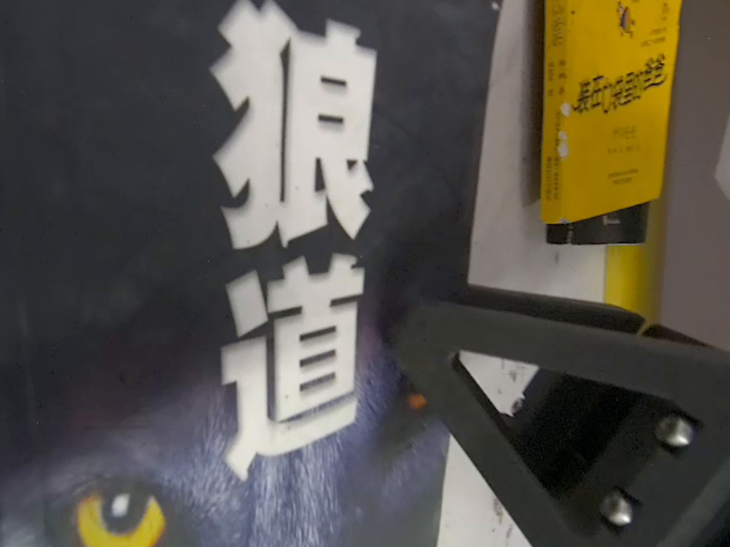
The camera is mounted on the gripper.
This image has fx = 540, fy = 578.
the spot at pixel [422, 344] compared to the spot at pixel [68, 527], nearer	The spot at pixel [68, 527]
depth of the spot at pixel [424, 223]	17cm
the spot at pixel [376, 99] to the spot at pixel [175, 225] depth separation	4cm
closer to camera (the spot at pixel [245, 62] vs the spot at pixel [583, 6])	The spot at pixel [245, 62]
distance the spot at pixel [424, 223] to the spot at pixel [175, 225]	9cm
